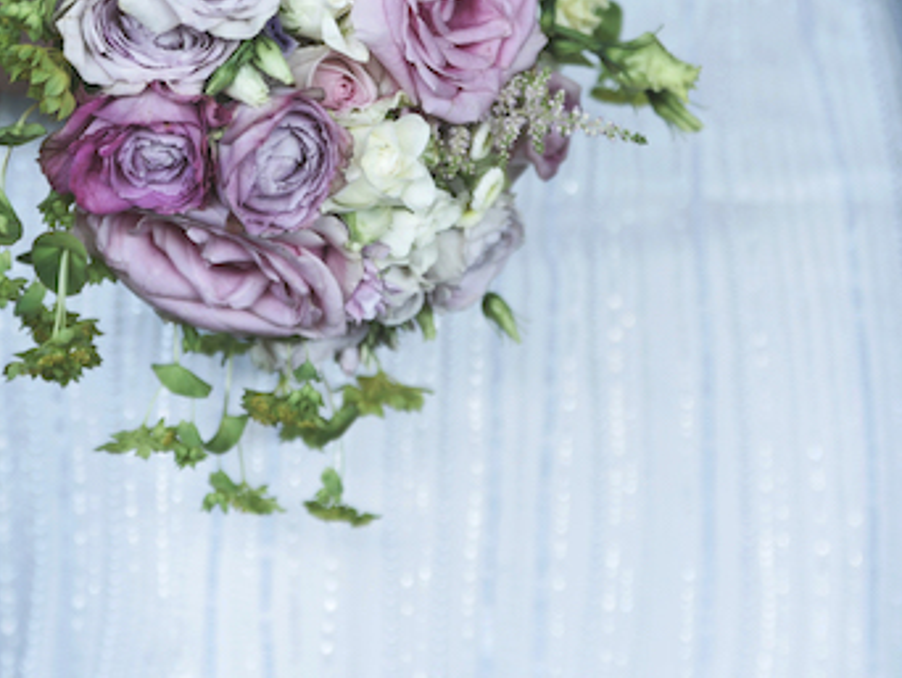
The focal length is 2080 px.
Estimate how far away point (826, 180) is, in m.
0.86
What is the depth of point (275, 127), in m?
0.60
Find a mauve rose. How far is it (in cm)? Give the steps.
Position in the image: (236, 273)
Opposite edges: (83, 238), (373, 299)
Size in the image = √((373 - 83)² + (299 - 238)²) = 296 px
Real size ≈ 8.9 cm
Distance from the camera = focal length · real size / size in the image = 2080 · 8.9 / 296 = 62.5 cm
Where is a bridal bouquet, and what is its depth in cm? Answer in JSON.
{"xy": [257, 54], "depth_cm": 61.4}
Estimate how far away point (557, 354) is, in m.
0.83
